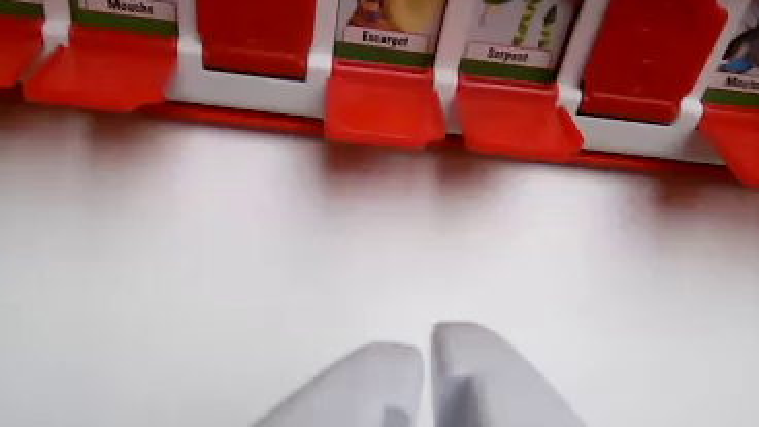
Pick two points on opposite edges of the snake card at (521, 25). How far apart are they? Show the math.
Actual size ≈ 2.3 cm
Edge pixels: (478, 14), (566, 38)
Size in pixels = sqrt((566 - 478)^2 + (38 - 14)^2) = 91 px
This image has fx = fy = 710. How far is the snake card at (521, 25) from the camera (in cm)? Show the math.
Depth = focal length * actual size / size in pixels = 710 * 2.3 / 91 = 17.9 cm
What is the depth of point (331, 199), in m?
0.195
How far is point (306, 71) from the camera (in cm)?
17.4
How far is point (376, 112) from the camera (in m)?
0.164
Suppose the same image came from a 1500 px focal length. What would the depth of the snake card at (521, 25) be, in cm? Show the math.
Depth = focal length * actual size / size in pixels = 1500 * 2.3 / 91 = 37.9 cm
